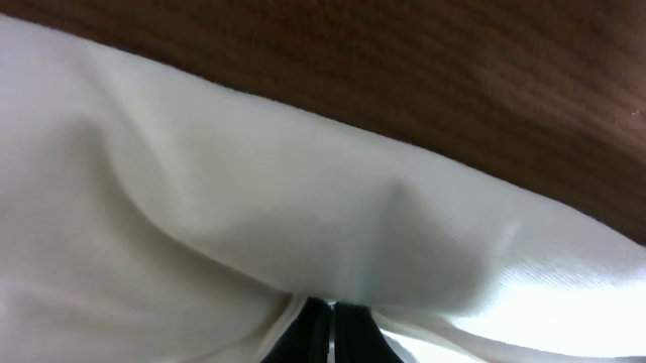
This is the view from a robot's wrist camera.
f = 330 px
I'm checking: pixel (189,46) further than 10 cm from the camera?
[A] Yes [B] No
[B]
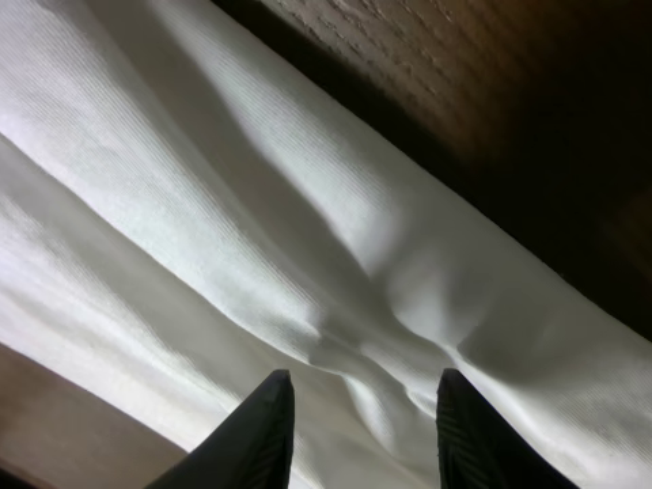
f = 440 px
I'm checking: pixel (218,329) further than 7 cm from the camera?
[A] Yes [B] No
[A]
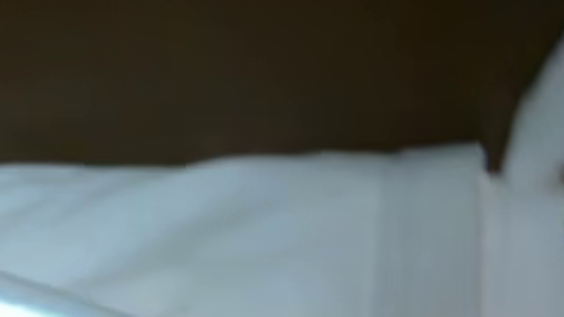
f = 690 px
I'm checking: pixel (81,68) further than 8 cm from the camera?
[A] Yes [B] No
[A]
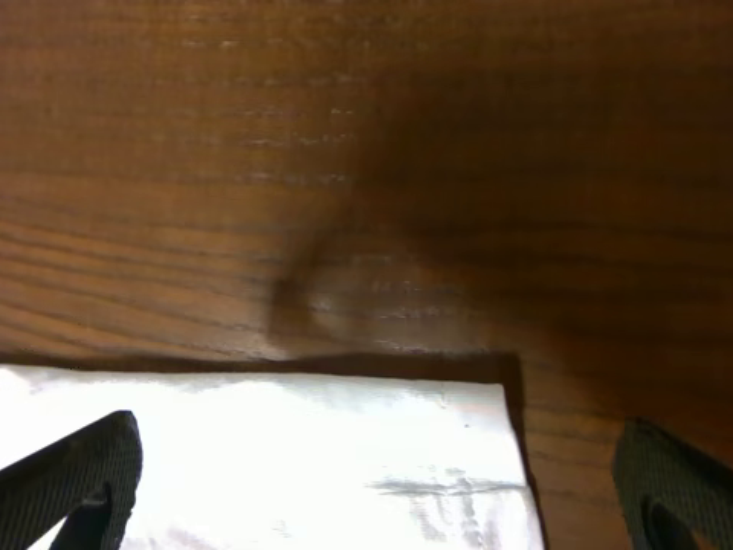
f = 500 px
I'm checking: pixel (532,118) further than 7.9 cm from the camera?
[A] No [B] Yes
[B]
